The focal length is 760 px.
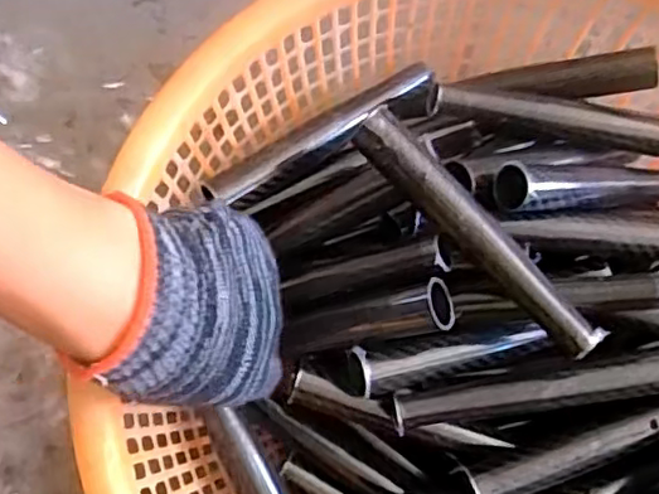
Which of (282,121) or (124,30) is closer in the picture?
(282,121)

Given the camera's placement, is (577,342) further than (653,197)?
No

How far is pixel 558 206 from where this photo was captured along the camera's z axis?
39.5 centimetres

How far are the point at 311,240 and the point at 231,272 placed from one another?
0.097 metres

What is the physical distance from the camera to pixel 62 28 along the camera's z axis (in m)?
0.502

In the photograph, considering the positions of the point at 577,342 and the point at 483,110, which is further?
the point at 483,110

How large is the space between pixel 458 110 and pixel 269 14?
0.387 ft

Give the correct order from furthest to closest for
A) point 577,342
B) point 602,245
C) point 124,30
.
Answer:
1. point 124,30
2. point 602,245
3. point 577,342

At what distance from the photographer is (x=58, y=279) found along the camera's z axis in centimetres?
24.7

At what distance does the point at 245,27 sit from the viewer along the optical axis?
0.371 metres

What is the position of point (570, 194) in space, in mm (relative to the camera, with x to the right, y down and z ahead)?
(125, -27, 398)

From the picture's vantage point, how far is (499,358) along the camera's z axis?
0.391 metres

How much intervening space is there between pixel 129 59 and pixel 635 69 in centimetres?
31.0

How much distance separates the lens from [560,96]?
0.432 meters

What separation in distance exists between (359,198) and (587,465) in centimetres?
17.3

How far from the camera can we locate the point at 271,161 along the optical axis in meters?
0.407

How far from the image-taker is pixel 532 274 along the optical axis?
356mm

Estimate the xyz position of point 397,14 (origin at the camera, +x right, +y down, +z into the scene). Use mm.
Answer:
(37, -128, 419)

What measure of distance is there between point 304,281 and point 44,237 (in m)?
0.173

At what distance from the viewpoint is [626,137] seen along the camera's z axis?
0.432m

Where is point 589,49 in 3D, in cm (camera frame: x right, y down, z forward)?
(14.7, -11.2, 43.7)

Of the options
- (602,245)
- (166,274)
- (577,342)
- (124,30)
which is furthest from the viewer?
(124,30)

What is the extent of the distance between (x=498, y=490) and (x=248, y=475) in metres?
0.125
